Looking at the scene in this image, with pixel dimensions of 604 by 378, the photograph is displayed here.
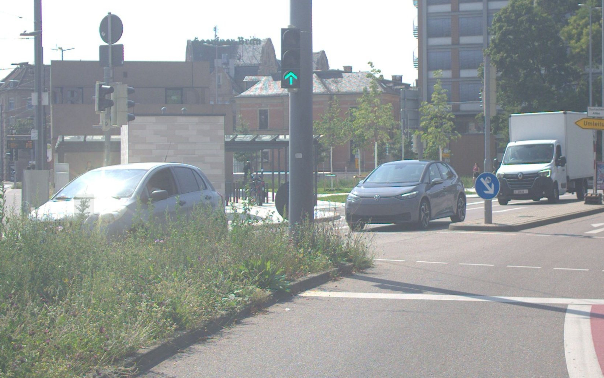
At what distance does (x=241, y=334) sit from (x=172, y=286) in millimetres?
802

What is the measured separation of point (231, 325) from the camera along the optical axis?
36.9 ft

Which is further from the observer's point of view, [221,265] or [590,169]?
[590,169]

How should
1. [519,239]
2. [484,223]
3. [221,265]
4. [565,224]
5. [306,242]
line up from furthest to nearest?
[565,224] > [484,223] > [519,239] > [306,242] > [221,265]

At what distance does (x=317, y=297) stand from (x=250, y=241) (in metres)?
1.00

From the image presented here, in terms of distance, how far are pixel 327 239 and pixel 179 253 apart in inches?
164

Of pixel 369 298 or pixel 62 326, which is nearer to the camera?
pixel 62 326

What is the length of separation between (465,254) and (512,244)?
288 centimetres

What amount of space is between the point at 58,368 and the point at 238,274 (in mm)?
5467

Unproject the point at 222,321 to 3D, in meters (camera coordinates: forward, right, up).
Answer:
(10.90, -0.69, -1.15)

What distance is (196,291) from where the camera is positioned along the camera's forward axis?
36.5 feet

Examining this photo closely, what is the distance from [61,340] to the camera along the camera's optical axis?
844 centimetres

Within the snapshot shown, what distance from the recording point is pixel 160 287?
10.1 metres

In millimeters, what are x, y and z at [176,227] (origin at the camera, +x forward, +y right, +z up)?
(14383, -1440, -441)

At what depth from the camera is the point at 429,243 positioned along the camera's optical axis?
22.5 m

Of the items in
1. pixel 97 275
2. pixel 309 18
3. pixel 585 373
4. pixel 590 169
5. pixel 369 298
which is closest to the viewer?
pixel 585 373

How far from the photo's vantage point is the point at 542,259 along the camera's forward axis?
19156 millimetres

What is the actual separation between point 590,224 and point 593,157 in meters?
18.6

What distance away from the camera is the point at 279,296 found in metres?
12.7

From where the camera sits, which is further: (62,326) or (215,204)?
(215,204)

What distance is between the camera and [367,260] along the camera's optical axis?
1681cm

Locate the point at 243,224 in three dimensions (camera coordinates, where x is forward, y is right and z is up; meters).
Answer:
(14.31, -0.67, -0.40)

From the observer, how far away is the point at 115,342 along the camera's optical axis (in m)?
8.18
